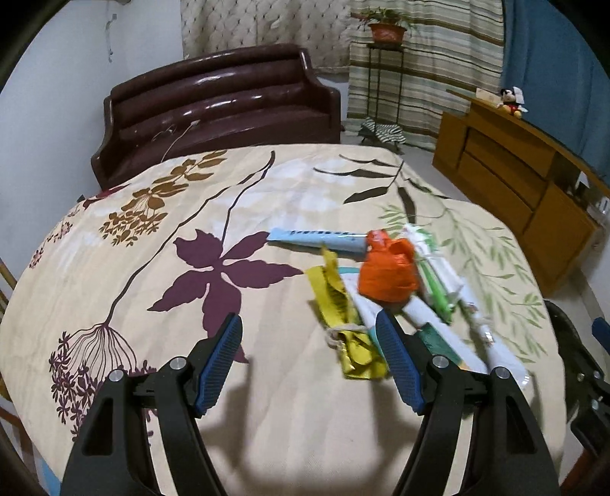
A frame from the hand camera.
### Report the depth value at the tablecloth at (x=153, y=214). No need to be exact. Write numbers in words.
Two hundred fifty-five millimetres.

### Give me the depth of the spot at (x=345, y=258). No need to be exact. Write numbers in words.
One hundred ninety-five millimetres.

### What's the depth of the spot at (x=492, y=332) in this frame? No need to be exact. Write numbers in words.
One hundred twenty-four millimetres.

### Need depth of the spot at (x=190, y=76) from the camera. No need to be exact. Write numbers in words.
One thousand three hundred sixty-one millimetres.

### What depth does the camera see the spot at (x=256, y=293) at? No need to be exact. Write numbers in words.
One hundred seventy-two millimetres.

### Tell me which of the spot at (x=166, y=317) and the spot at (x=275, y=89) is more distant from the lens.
The spot at (x=275, y=89).

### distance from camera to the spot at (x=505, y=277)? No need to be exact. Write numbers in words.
One hundred sixty-nine millimetres.

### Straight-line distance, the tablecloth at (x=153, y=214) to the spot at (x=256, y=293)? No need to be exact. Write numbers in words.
Two hundred three millimetres.

